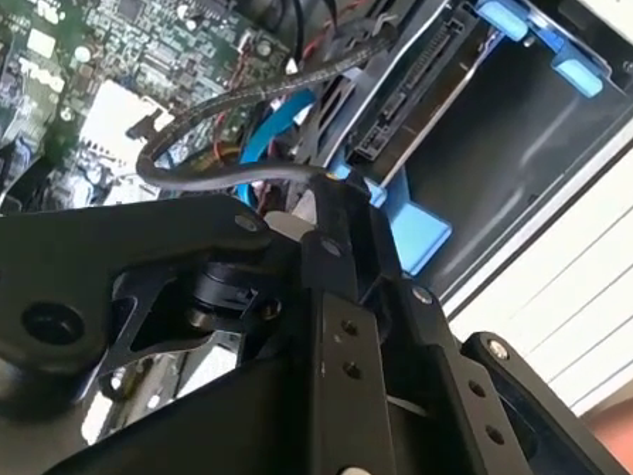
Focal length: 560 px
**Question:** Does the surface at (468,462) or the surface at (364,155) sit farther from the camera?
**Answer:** The surface at (364,155)

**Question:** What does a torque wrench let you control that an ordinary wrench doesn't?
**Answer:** How tightly a bolt is turned

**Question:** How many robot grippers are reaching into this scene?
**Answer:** There is one gripper.

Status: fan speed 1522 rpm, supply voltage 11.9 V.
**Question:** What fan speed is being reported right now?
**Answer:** 1522 rpm

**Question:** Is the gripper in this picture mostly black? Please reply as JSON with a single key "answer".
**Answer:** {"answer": "yes"}

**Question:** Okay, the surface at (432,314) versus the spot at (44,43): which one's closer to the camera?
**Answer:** The surface at (432,314)

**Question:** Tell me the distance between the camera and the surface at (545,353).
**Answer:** 17.9 in

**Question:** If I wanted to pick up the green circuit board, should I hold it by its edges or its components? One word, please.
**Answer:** Edges

